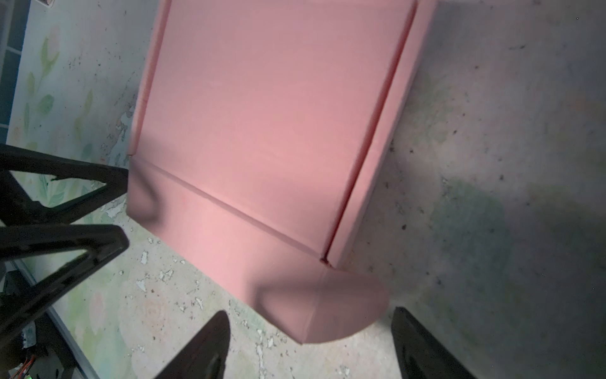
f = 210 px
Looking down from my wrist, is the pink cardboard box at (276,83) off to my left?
Yep.

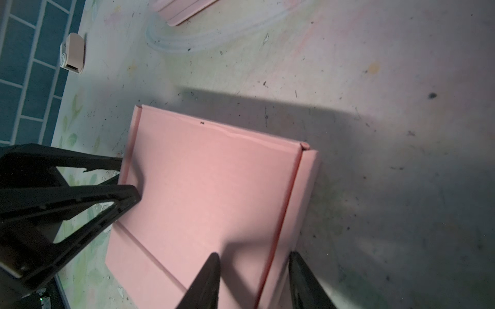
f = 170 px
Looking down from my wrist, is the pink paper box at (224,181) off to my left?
Yep.

